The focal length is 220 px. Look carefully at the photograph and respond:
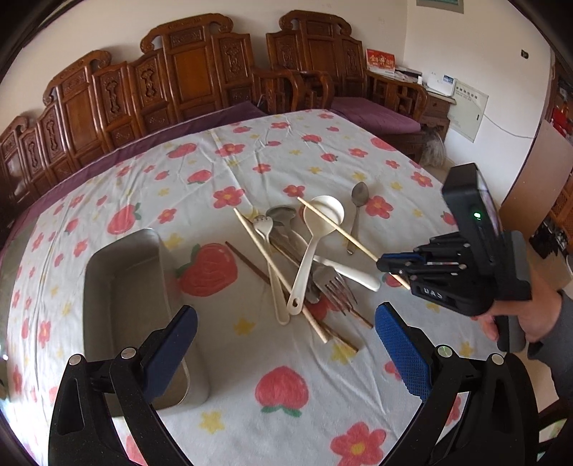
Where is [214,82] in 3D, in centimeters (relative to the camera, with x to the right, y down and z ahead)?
(-39.2, -87.7, 91.8)

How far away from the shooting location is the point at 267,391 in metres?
0.175

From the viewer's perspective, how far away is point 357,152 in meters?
0.452

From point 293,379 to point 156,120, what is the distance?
1295 millimetres

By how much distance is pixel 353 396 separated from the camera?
0.168 metres

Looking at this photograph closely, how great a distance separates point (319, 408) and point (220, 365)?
0.348 ft

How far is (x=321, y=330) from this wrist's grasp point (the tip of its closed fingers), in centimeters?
10.3

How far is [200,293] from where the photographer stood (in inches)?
9.50

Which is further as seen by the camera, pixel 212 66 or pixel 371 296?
pixel 212 66

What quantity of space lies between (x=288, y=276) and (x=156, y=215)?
0.251m

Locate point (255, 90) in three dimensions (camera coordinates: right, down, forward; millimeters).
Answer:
(-174, -860, 1014)

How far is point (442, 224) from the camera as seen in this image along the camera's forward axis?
0.310 meters

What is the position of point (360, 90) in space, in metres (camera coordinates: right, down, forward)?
(0.525, -1.085, 1.218)

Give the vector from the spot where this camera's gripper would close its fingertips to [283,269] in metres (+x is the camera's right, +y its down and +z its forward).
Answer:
(-0.003, -0.005, 0.129)

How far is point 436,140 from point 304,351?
71.16 inches

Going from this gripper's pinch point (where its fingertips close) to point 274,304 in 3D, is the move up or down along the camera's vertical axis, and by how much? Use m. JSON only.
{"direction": "down", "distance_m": 0.030}

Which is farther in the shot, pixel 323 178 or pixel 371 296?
pixel 323 178

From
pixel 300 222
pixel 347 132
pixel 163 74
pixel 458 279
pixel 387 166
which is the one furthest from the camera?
pixel 163 74

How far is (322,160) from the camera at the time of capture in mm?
422

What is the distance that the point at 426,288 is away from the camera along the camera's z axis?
0.164 metres

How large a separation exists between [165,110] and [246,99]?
46.3 cm

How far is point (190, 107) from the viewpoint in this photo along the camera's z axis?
94.9cm

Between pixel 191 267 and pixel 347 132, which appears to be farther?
pixel 347 132

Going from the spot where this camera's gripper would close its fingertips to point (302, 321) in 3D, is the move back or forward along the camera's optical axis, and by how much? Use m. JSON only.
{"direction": "forward", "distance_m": 0.091}

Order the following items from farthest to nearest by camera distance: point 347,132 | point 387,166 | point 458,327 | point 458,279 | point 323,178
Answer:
point 347,132 → point 387,166 → point 323,178 → point 458,327 → point 458,279

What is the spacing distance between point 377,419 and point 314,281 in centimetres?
16.4

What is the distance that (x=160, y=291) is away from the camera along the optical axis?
239 mm
